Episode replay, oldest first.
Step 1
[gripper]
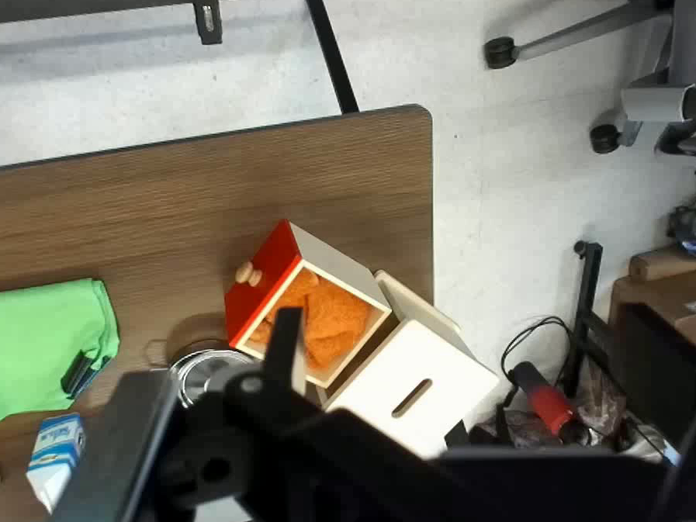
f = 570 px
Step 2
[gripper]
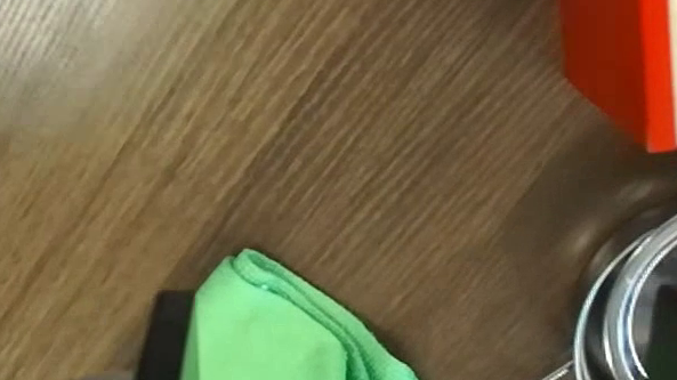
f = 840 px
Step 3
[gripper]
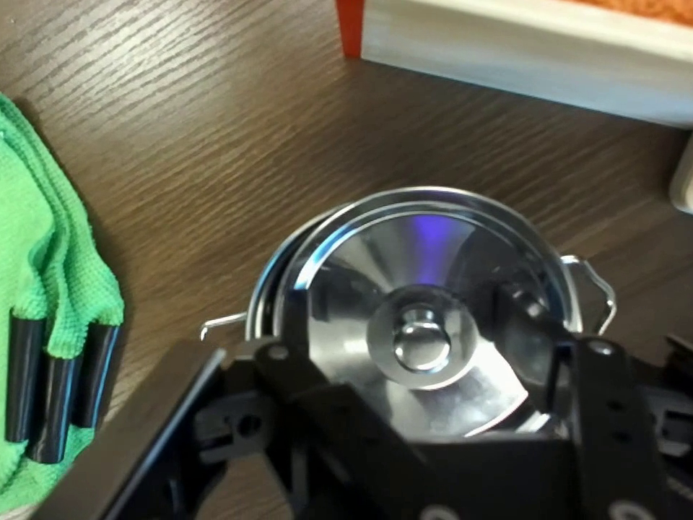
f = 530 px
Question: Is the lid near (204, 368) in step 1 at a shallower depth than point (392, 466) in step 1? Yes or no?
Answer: No

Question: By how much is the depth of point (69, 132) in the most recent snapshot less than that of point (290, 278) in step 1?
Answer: 30.7 centimetres

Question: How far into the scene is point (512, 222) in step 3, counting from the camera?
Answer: 17.6 centimetres

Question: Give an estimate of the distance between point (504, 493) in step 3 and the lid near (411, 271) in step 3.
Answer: 10.3 centimetres

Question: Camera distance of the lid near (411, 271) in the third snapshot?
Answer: 17.9 centimetres

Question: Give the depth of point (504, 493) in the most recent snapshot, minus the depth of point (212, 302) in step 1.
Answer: -54.6 centimetres

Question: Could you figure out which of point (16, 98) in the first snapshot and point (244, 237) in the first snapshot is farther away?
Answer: Point (16, 98) in the first snapshot

